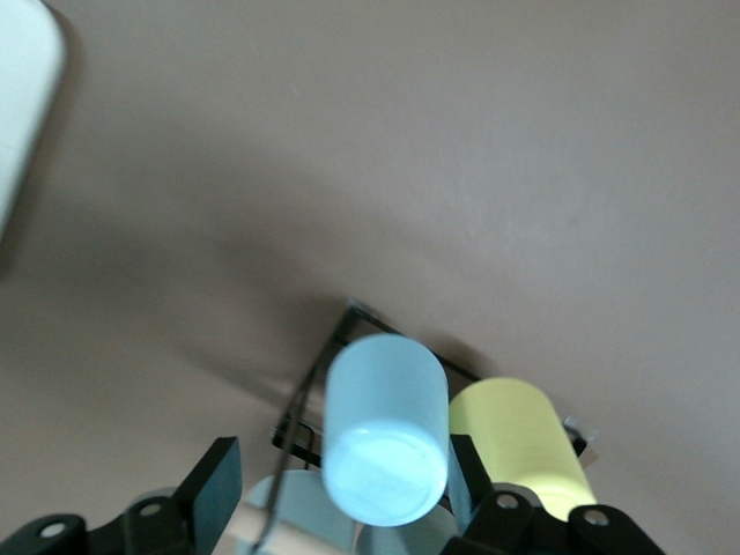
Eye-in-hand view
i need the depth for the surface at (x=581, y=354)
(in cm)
Its depth is about 36.1 centimeters.
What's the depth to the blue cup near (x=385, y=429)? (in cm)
Close to 20.3 centimeters.
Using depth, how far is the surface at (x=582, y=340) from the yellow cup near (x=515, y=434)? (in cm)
Straight line: 15.4 centimeters.
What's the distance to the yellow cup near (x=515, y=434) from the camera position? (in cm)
It's about 24.0 centimeters away.
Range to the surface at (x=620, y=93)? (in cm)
That's 31.7 centimeters.
